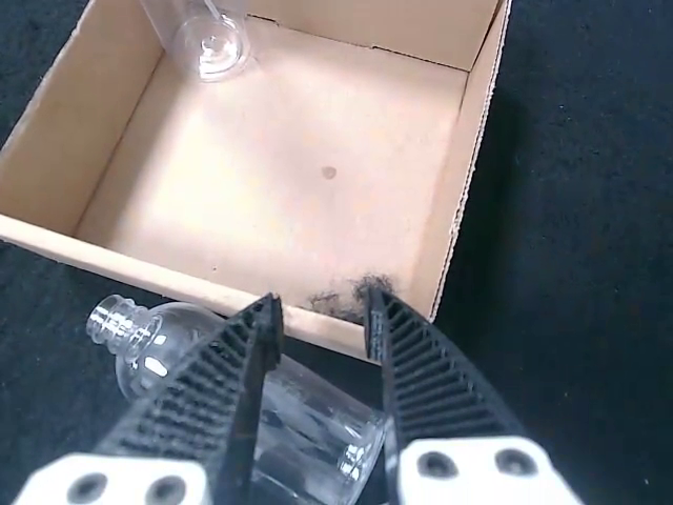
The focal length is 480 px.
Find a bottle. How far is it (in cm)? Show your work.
Pixel: (202, 34)
Opposite edges: (160, 41), (248, 41)
Size in pixels = 248 - 160 = 88 px
Real size ~ 4.2 cm
Depth = focal length * real size / size in pixels = 480 * 4.2 / 88 = 22.9 cm
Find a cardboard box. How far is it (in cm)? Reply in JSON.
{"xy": [307, 176], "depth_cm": 21.9}
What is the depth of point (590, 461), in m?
0.18
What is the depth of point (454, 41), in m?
0.22
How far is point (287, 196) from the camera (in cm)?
21.7
